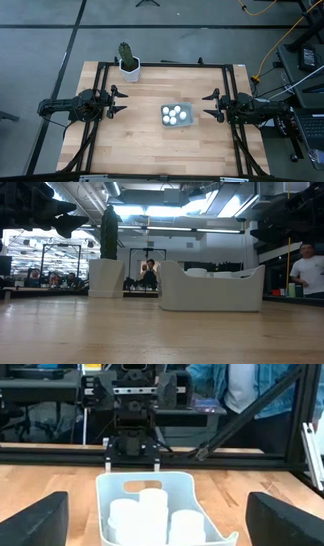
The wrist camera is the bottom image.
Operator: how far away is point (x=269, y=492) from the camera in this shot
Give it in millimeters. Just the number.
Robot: 688
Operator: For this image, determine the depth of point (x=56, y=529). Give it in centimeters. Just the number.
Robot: 8.6
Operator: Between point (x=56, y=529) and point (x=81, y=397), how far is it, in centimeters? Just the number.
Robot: 51.4
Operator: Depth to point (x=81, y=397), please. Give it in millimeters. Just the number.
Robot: 573
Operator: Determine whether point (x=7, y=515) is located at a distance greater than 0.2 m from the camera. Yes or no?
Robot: Yes
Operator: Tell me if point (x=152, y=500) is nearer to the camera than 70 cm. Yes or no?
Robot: Yes
